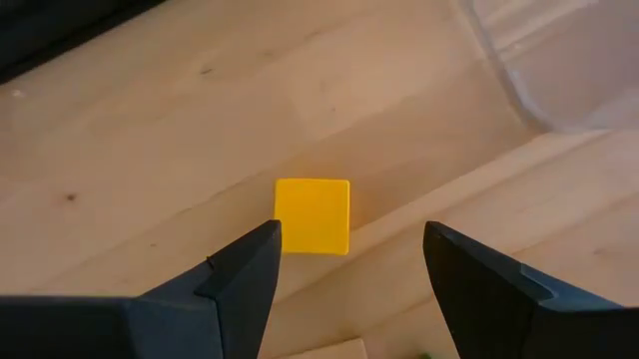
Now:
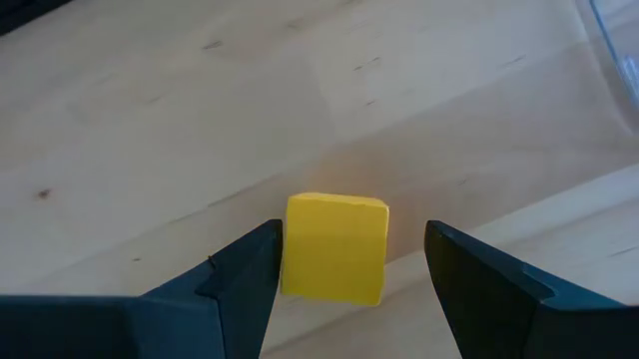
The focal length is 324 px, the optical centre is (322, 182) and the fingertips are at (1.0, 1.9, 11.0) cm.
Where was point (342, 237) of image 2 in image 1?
[317, 208]
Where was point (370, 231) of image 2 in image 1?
[337, 201]
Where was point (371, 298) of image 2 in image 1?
[341, 248]
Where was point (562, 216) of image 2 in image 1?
[478, 186]
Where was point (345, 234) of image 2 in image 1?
[320, 205]
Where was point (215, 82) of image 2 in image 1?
[209, 101]
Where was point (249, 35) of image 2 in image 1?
[235, 63]
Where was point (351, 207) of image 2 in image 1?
[322, 185]
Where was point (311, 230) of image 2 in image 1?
[294, 205]
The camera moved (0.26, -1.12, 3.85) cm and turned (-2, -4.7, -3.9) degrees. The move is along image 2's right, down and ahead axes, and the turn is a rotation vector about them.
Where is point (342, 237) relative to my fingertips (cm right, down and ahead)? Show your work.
In image 1: (317, 208)
Lens distortion: small
Without the rotation = (317, 208) rotated by (2, 4.7, 3.9) degrees = (342, 197)
Shift in y = 197 - 237 = -40 px
Pixels from centre = 197 - 182 = 15 px
Depth = (focal length * move down - pixels from centre * move ahead) / shift = (324 * (-1.12) - 15 * 3.85) / (-40) = (-362.88 - 57.75) / (-40) = -420.63 / (-40) = 10.5 cm
Right of the camera = (x - centre x) * depth / focal length = (342 - 322) * 10.5 / 324 = 0.6 cm
Down from the camera = (y - centre y) * depth / focal length = (237 - 182) * 10.5 / 324 = 1.8 cm
From the fingertips = (right, down, depth) - fingertips = (0.6, 1.8, 10.5) - (1.0, 1.9, 11.0) = (-0.4, -0.1, -0.5) cm
Would closing now pinch that exact spot? yes
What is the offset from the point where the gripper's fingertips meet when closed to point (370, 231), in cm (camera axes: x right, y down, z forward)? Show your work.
In image 1: (337, 201)
Lens distortion: small
Without the rotation = (337, 201) rotated by (2, 4.7, 3.9) degrees = (363, 192)
Shift in y = 192 - 231 = -39 px
Pixels from centre = 192 - 182 = 10 px
Depth = (focal length * move down - pixels from centre * move ahead) / shift = (324 * (-1.12) - 10 * 3.85) / (-39) = (-362.88 - 38.5) / (-39) = -401.38 / (-39) = 10.3 cm
Right of the camera = (x - centre x) * depth / focal length = (370 - 322) * 10.3 / 324 = 1.5 cm
Down from the camera = (y - centre y) * depth / focal length = (231 - 182) * 10.3 / 324 = 1.6 cm
From the fingertips = (right, down, depth) - fingertips = (1.5, 1.6, 10.3) - (1.0, 1.9, 11.0) = (0.5, -0.3, -0.7) cm
Would closing now pinch that exact spot? yes
